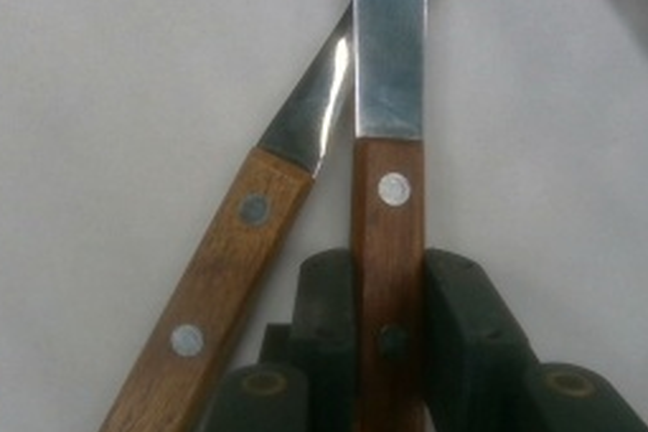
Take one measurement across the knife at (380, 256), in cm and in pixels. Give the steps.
True size ≈ 1.1 cm
Opposite edges: (354, 256), (423, 256)
Size in pixels = 423 - 354 = 69 px
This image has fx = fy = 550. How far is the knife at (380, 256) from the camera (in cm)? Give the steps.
Depth = focal length · true size / size in pixels = 550 · 1.1 / 69 = 8.8 cm
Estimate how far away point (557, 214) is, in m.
0.11
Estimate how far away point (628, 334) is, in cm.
11.2
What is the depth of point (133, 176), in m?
0.12
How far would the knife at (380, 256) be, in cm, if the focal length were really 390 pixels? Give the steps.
Depth = focal length · true size / size in pixels = 390 · 1.1 / 69 = 6.2 cm
